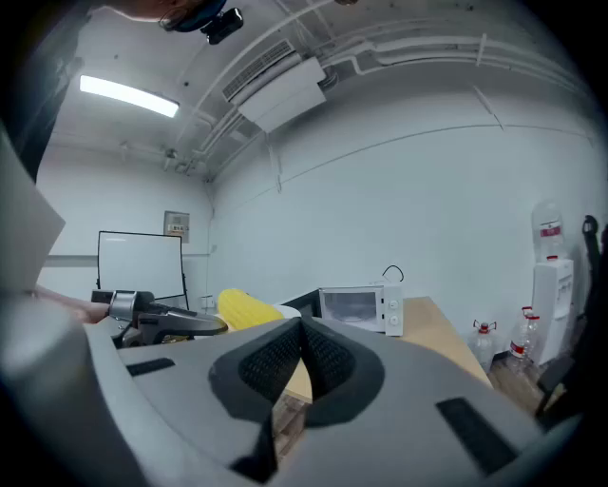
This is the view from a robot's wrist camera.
Q: The surface at (x=306, y=212) is how far from the surface at (x=204, y=135)?
A: Approximately 193 centimeters.
Q: how far the surface at (x=281, y=275) from the surface at (x=295, y=209)
A: Approximately 71 centimeters.
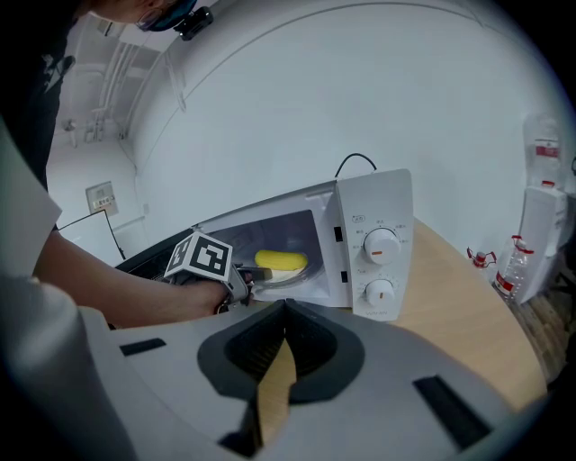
Q: The surface at (x=393, y=306) is how far from the surface at (x=177, y=297)?
A: Approximately 30 centimeters.
Q: how far the surface at (x=347, y=191) from the surface at (x=391, y=158)
A: Approximately 33 centimeters.
